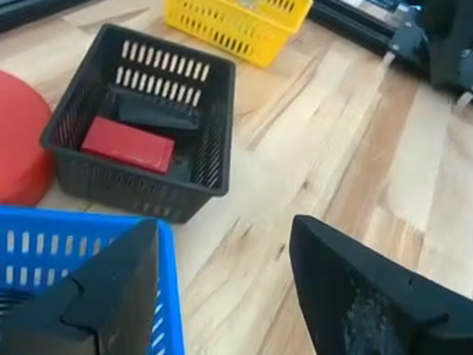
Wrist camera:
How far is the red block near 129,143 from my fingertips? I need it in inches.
8.6 in.

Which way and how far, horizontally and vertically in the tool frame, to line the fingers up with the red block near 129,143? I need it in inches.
Left by 2.1 in; down by 1.7 in.

